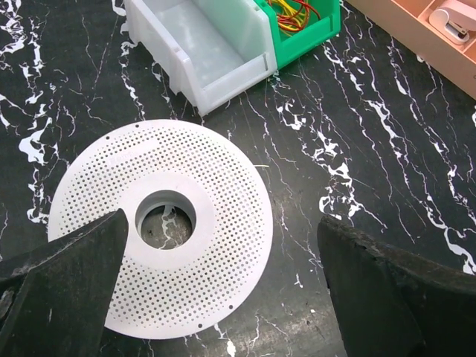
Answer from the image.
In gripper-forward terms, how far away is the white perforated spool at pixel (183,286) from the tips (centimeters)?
2.5 cm
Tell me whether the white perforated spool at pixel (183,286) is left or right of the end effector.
left
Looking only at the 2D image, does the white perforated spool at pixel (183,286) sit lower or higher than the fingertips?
lower
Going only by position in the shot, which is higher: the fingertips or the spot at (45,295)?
the fingertips
